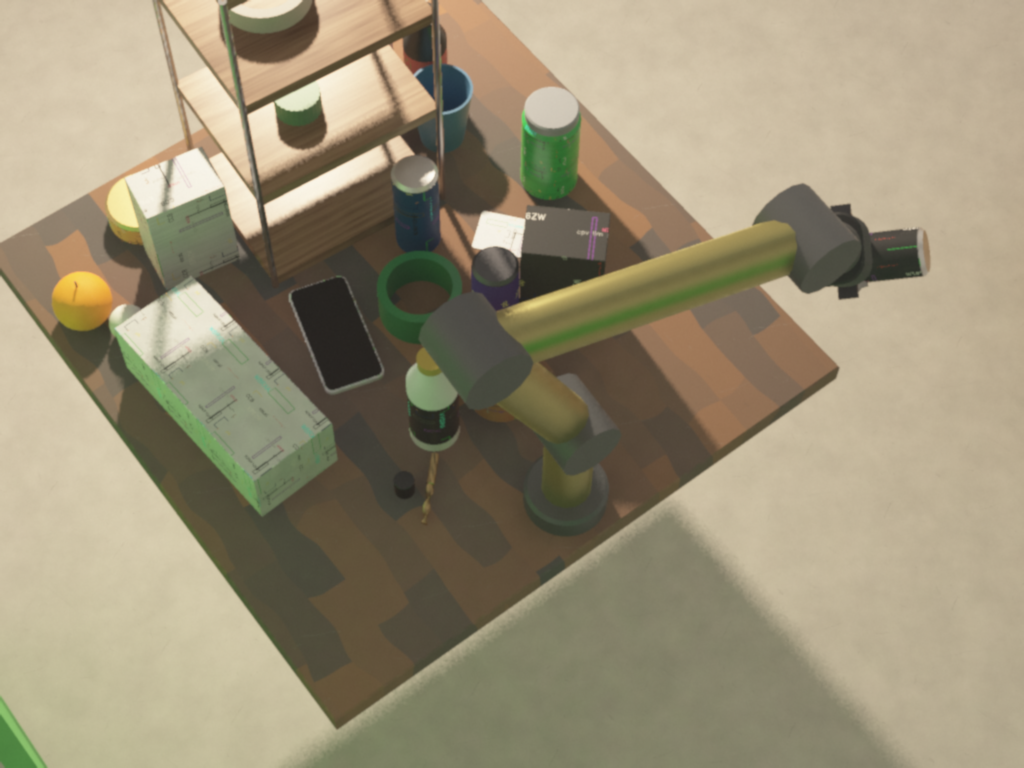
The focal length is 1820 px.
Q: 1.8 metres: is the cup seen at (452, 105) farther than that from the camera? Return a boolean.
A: True
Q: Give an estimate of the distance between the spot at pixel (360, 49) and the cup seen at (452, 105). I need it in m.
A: About 0.36 metres, straight-line.
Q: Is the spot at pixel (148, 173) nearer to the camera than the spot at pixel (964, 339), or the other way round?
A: The spot at pixel (148, 173).
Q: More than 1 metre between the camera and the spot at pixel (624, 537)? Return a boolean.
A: True
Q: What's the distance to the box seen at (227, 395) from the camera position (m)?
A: I'd say 1.96 metres.
